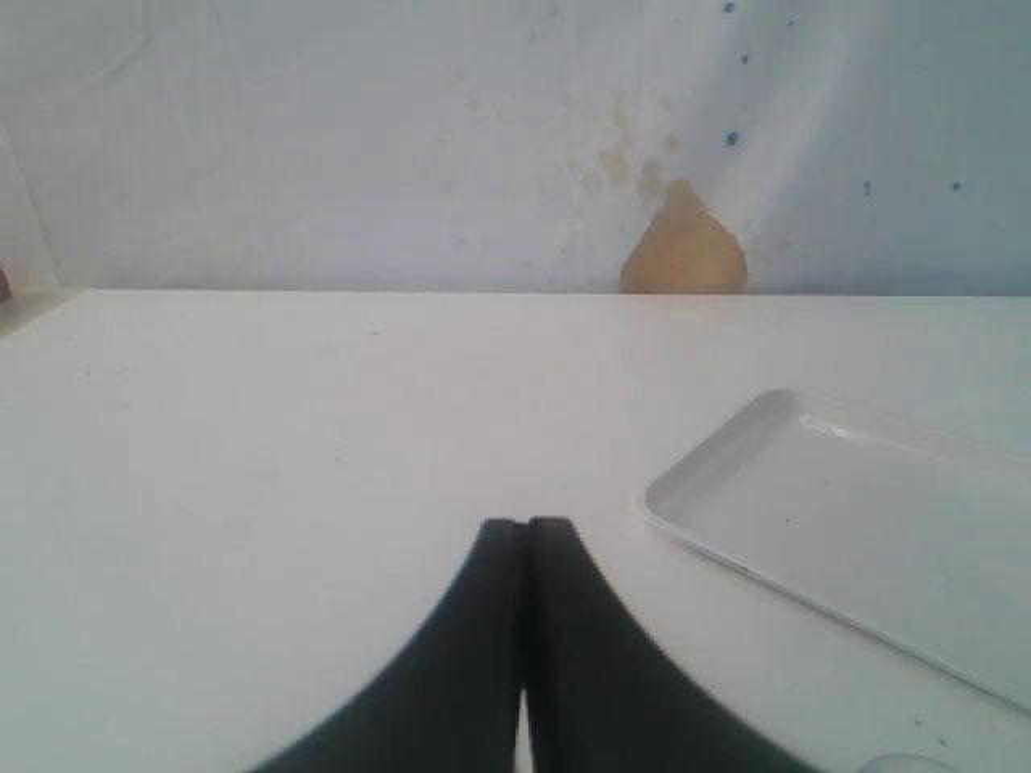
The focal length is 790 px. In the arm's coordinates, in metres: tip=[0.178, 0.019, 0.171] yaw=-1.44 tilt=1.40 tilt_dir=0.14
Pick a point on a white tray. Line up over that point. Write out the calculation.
White tray: pixel (856, 532)
Spot straight below the gripper: below the image
Gap right in the image ≈ 0.170 m
Gap up in the image ≈ 0.225 m
Image right, in the arm's axes = (cos(yaw), sin(yaw)) = (cos(-1.44), sin(-1.44)) = (0.130, -0.991)
Image up, in the arm's axes = (-sin(yaw), cos(yaw)) = (0.991, 0.130)
Move = gap right × image right + gap up × image up = 0.170 × (0.130, -0.991) + 0.225 × (0.991, 0.130) = (0.245, -0.139) m
New position = tip + move = (0.178, 0.019) + (0.245, -0.139) = (0.423, -0.120) m
Length of the move = √(0.245² + (-0.139)²) = 0.282 m
Lined up already (within 0.02 m)? 0.282 ≥ 0.02, so no
